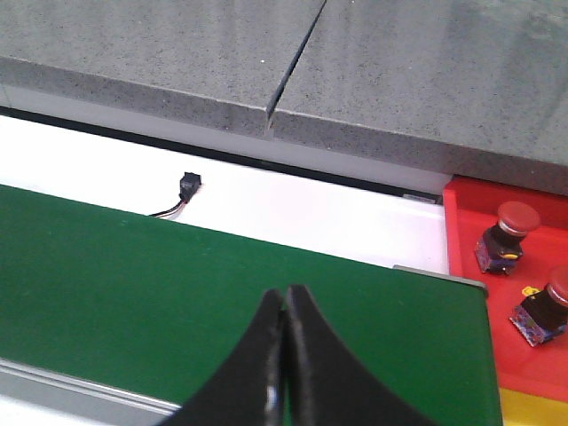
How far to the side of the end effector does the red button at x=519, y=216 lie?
right 22.1 cm
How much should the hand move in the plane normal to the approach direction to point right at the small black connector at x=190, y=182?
left 11.4 cm, down 8.8 cm
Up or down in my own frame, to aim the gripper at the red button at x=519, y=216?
down
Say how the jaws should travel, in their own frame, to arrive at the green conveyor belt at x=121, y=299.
left 12.5 cm, down 11.3 cm, forward 18.4 cm
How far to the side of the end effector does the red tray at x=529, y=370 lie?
right 21.3 cm
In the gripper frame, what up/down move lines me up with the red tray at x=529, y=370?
down 20.2 cm
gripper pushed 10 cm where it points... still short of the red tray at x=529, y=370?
yep
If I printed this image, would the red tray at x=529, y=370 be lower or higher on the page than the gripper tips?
lower
